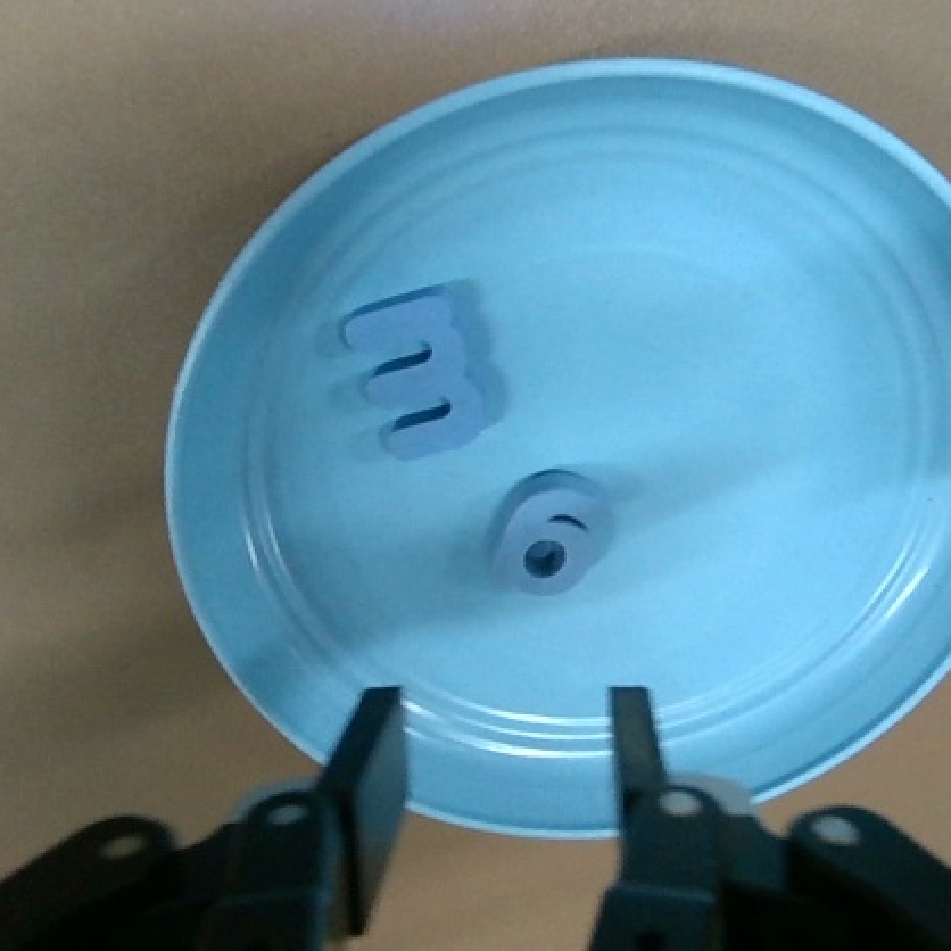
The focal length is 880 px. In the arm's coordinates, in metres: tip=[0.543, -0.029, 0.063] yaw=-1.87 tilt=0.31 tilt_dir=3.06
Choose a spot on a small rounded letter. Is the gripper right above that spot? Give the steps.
Small rounded letter: at (549, 533)
Spot straight below the gripper: (501, 547)
Error right in the image ≈ 0.012 m
Error up in the image ≈ 0.004 m
Image right, in the arm's axes = (cos(yaw), sin(yaw)) = (cos(-1.87), sin(-1.87)) = (-0.295, -0.956)
Image up, in the arm's axes = (-sin(yaw), cos(yaw)) = (0.956, -0.295)
Move = error right · image right + error up · image up = 0.012 · (-0.295, -0.956) + 0.004 · (0.956, -0.295) = (0.000, -0.013) m
Goal = tip + move = (0.543, -0.029) + (0.000, -0.013) = (0.543, -0.042) m
Length of the move = √(0.000² + (-0.013)²) = 0.013 m
Lined up (within 0.02 m)? 0.013 < 0.02, so yes
